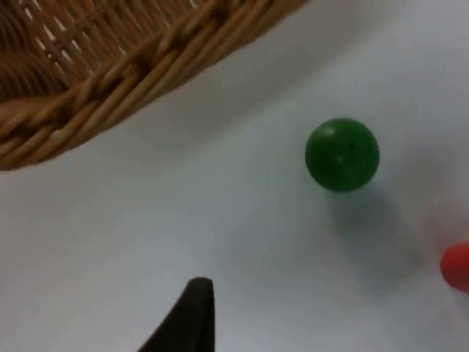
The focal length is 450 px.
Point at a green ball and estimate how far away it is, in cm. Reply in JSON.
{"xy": [342, 149], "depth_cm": 25.0}
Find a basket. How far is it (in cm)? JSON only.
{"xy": [83, 62], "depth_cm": 31.6}
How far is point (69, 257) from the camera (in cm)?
28.4
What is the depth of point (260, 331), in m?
0.270
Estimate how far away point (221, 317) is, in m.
0.273
